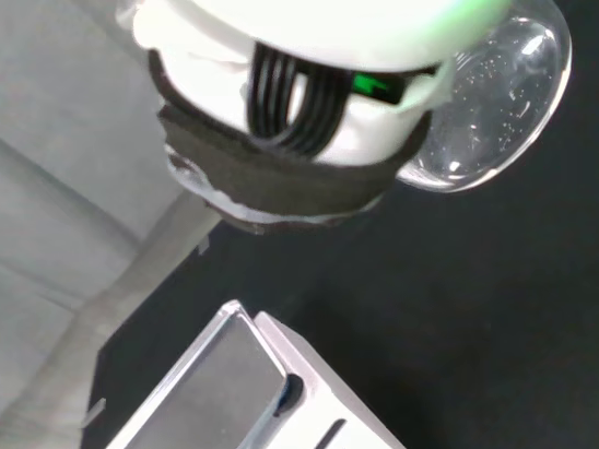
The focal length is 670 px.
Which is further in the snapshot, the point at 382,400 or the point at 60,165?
the point at 60,165

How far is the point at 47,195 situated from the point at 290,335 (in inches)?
30.25

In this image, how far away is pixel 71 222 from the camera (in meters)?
1.179

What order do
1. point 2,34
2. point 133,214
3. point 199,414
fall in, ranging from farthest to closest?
point 133,214, point 2,34, point 199,414

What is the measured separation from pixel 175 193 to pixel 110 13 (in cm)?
33.1

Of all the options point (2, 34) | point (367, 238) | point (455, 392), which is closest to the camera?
point (455, 392)

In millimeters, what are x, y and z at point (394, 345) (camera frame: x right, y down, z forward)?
(70, 90, 488)

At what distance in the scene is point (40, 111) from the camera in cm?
109.0

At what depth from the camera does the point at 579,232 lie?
41.8cm

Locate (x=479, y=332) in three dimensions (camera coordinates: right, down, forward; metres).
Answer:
(0.117, 0.071, 0.431)

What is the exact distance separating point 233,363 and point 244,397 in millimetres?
45

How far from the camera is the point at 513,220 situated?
47.2 cm

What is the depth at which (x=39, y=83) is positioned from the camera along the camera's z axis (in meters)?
1.073

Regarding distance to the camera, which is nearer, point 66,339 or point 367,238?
point 367,238

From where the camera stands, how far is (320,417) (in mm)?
401

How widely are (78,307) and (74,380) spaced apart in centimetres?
18.7

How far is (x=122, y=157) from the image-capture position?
1.173 metres

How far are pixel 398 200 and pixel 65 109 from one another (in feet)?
2.298

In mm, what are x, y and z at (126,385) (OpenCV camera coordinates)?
(-215, 201, 839)

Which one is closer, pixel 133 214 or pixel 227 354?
pixel 227 354

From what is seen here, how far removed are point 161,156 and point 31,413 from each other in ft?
1.904

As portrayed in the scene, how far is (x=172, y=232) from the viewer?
130.7 centimetres

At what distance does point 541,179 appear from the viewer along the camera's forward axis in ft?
1.563
